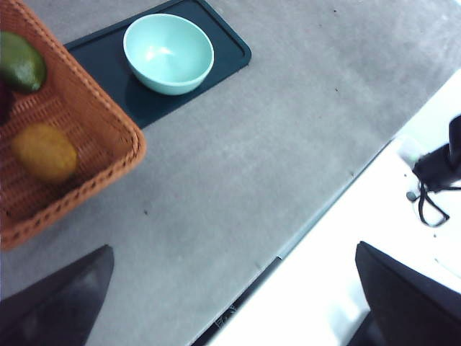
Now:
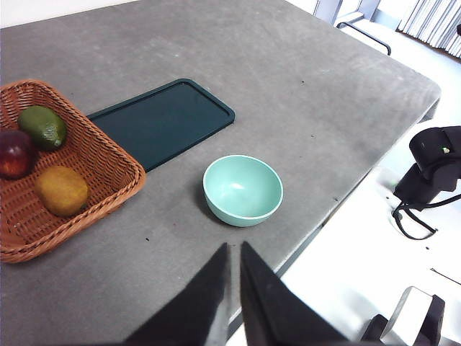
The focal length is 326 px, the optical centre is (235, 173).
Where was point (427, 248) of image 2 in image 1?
[435, 236]
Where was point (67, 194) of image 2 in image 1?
[51, 164]
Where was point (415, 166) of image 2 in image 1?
[446, 147]
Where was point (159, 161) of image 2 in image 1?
[160, 114]
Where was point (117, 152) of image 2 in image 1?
[110, 110]
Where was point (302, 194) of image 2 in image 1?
[317, 166]
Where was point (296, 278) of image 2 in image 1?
[300, 263]
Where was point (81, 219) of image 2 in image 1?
[72, 201]
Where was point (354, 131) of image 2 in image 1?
[383, 87]
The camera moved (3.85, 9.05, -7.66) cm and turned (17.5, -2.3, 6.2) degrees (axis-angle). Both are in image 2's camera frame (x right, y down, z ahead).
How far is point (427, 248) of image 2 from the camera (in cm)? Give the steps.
In image 1: (435, 236)
Lens distortion: small
Corrected for the turn = (435, 236) rotated by (-17.5, 2.3, -6.2) degrees = (488, 326)
Disparity in y = 326 - 248 = 78 px
Pixels from centre = 326 - 173 = 153 px
Depth = (focal length × move down - pixels from centre × move ahead) / disparity = (326 × 9.05 - 153 × (-7.66)) / 78 = (2950.3 - (-1171.98)) / 78 = 4122.28 / 78 = 52.8 cm
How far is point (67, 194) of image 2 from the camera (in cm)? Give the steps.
In image 1: (51, 164)
Lens distortion: small
Corrected for the turn = (51, 164) rotated by (-17.5, 2.3, -6.2) degrees = (65, 285)
Disparity in y = 285 - 194 = 91 px
Pixels from centre = 285 - 173 = 112 px
Depth = (focal length × move down - pixels from centre × move ahead) / disparity = (326 × 9.05 - 112 × (-7.66)) / 91 = (2950.3 - (-857.92)) / 91 = 3808.22 / 91 = 41.8 cm
